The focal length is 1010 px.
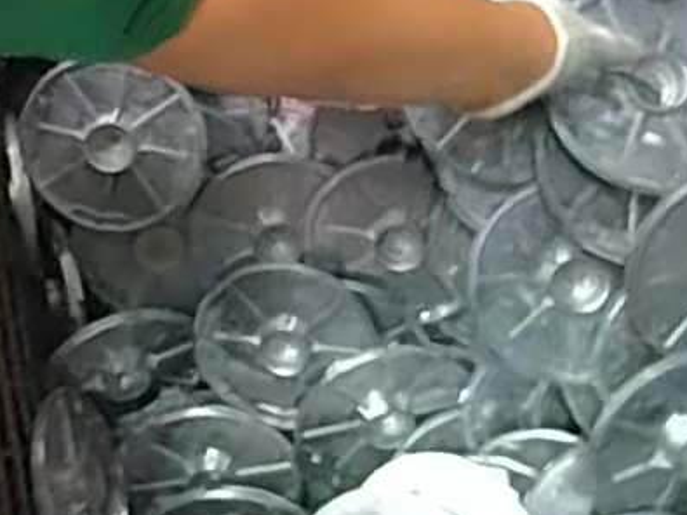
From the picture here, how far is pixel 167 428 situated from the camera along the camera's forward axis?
83.0 cm

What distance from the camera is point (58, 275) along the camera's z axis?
2.715ft

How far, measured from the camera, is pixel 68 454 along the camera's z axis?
30.67 inches

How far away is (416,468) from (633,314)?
20.7cm

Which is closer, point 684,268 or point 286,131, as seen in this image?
point 684,268

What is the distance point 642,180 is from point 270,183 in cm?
27.5

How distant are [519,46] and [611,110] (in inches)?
6.73

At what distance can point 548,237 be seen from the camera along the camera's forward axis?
2.340 feet

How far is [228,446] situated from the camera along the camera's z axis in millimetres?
834

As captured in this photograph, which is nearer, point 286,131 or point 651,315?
point 651,315

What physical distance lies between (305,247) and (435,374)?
0.458 ft

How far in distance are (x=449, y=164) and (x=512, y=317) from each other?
0.372 feet

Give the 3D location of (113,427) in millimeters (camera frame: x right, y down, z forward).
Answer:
(-192, 139, 850)

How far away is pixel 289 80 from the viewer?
1.472 feet

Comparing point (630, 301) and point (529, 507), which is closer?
point (630, 301)

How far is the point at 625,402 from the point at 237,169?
0.315 metres

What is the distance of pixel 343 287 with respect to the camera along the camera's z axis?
0.791 m

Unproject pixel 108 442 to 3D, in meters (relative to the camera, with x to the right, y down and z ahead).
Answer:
(-0.193, 0.149, 0.838)

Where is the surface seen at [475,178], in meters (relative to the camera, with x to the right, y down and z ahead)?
(0.089, -0.056, 0.708)

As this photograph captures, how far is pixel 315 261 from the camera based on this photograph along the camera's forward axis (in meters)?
0.813

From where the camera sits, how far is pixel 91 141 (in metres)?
0.756
